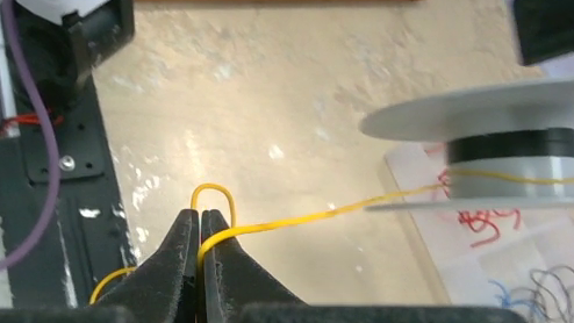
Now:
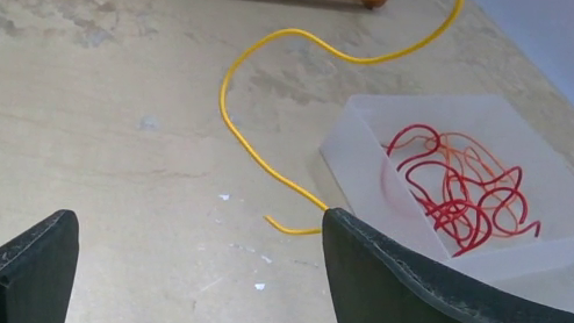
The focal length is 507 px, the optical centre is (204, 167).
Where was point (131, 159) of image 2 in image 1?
[272, 184]
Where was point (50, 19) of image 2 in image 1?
[188, 55]
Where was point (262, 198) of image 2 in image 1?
[353, 203]
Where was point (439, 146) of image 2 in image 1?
hidden
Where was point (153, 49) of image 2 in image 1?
[265, 76]
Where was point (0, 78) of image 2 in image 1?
[173, 123]
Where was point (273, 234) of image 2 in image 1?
[362, 230]
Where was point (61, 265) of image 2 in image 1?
on the gripper
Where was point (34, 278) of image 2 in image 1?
on the gripper
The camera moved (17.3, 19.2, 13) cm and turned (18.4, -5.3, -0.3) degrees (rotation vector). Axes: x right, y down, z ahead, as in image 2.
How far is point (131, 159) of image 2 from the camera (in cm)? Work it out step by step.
Match in image 1: (272, 184)
Lens distortion: small
With the camera's turn undone = (272, 184) rotated by (-18.4, 5.3, 0.3) degrees = (327, 357)
Disparity in y = 357 − 159 = 198 px
Pixels from centre = 357 − 167 = 190 px
Depth = (focal length × move down − pixels from centre × move ahead) ÷ disparity = (507 × 19.2 − 190 × 13) ÷ 198 = (9734.4 − 2470) ÷ 198 = 7264.4 ÷ 198 = 36.7 cm
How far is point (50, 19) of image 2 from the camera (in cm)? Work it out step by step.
Match in image 1: (188, 55)
Lens distortion: small
With the camera's turn undone = (188, 55) rotated by (-18.4, 5.3, 0.3) degrees = (235, 220)
Disparity in y = 220 − 19 = 201 px
Pixels from centre = 220 − 167 = 53 px
Depth = (focal length × move down − pixels from centre × move ahead) ÷ disparity = (507 × 19.2 − 53 × 13) ÷ 201 = (9734.4 − 689) ÷ 201 = 9045.4 ÷ 201 = 45.0 cm
